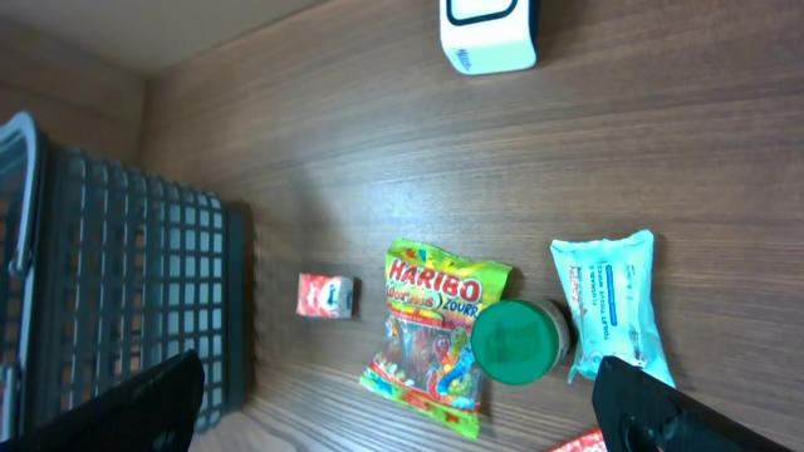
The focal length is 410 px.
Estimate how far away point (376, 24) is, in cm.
55.0
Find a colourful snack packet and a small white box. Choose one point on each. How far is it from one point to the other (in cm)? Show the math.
Colourful snack packet: pixel (422, 372), depth ≈ 41.4 cm
Small white box: pixel (490, 26), depth ≈ 38.8 cm
Gap across the image ≈ 34.5 cm
Depth gap = 41.4 - 38.8 = 2.6 cm
Total distance = sqrt(gap across the image^2 + depth gap^2) = sqrt(34.5^2 + 2.6^2) = 34.6 cm
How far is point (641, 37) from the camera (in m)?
0.373
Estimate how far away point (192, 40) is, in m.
0.736
